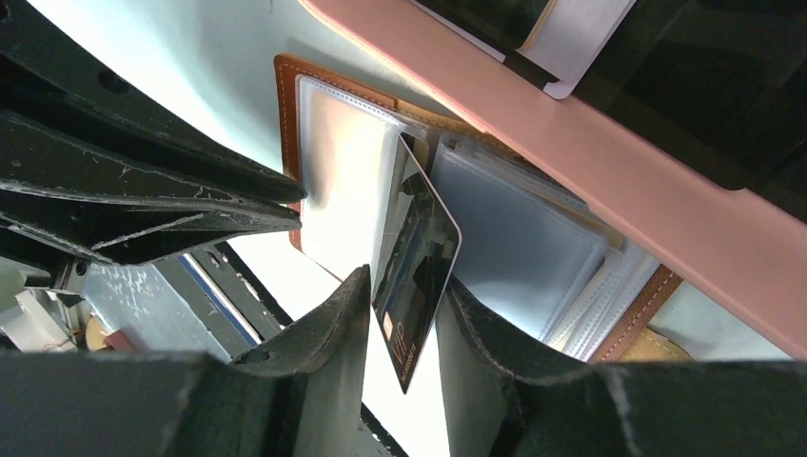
### Relative to my gripper, is the pink tray at [730, 242] on the left or the right?
right

### How far would my fingertips travel in a straight line to get to the glossy black card at [422, 232], in inches? Leave out the unit.
0.9

